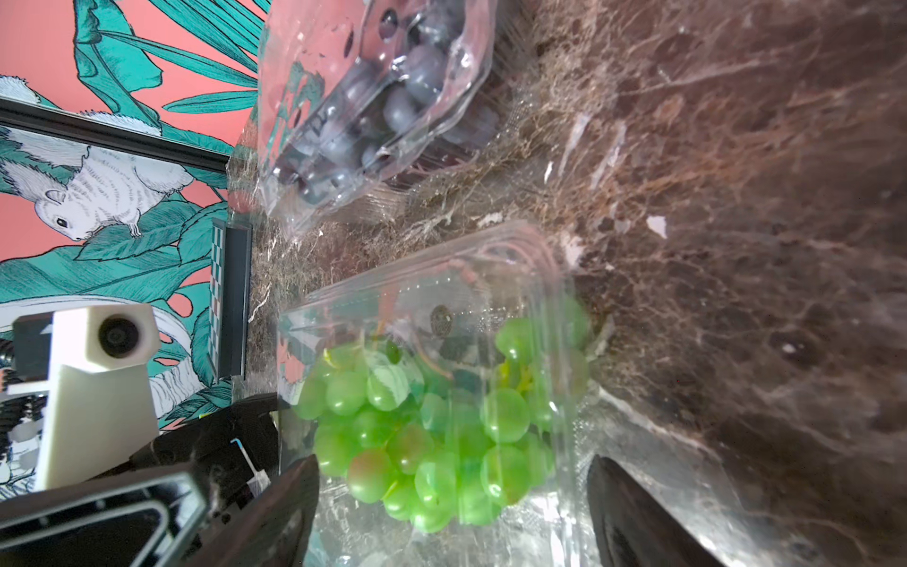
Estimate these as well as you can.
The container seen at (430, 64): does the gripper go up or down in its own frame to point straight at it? You'd move up.
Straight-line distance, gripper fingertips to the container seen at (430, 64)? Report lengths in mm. Around 115 mm to the container seen at (430, 64).
